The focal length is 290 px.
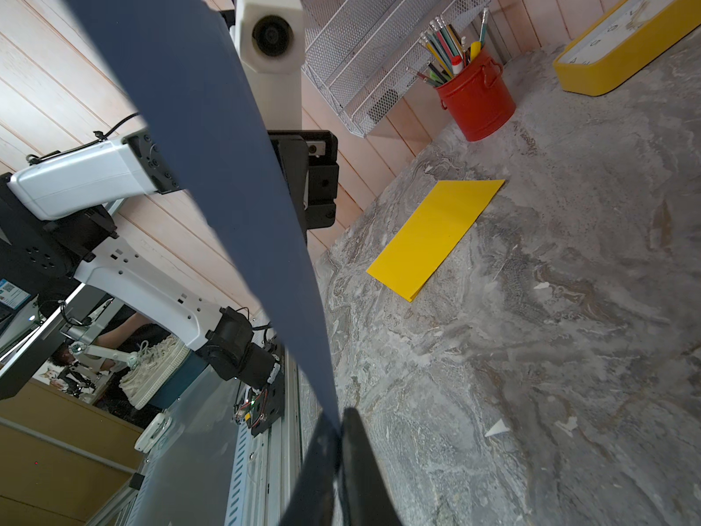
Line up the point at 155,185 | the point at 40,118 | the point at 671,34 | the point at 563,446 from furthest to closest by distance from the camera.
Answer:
the point at 40,118, the point at 671,34, the point at 155,185, the point at 563,446

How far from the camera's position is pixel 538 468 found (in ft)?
0.695

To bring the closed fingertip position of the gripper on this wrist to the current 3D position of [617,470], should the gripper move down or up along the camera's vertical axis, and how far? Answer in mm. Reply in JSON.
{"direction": "down", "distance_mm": 68}

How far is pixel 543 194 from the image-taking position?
357mm

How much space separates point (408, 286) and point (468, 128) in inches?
12.12

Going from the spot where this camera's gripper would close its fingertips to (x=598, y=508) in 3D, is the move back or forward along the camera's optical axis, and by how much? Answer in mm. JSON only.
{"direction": "forward", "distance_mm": 86}

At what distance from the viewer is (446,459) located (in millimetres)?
258

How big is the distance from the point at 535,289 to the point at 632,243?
79 mm

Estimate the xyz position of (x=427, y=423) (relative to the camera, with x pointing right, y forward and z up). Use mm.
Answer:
(74, 289, -145)

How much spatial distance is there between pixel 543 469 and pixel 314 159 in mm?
253

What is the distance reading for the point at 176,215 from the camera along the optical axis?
71.8cm

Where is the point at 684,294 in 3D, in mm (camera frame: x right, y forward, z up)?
(233, 213, -20)

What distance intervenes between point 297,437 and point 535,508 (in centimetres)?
30.2

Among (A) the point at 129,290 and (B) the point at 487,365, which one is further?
(A) the point at 129,290

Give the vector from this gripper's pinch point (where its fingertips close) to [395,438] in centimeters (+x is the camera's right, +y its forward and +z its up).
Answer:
(4.8, 20.7, -11.8)

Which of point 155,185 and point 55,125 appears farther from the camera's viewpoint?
point 55,125

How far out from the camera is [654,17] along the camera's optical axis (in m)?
0.337

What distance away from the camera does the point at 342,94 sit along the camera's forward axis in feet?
1.937

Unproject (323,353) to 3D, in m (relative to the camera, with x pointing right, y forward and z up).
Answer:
(-0.008, 0.086, -0.025)

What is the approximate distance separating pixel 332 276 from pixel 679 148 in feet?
1.706

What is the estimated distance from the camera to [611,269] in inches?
10.04

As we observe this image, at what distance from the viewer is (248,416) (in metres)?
0.514

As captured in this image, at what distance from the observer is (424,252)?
455 mm

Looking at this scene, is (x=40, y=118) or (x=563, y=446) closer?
(x=563, y=446)

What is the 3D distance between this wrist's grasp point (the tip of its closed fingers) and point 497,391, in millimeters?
218

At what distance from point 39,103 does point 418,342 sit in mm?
868

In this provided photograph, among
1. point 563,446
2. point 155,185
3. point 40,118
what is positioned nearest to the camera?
point 563,446
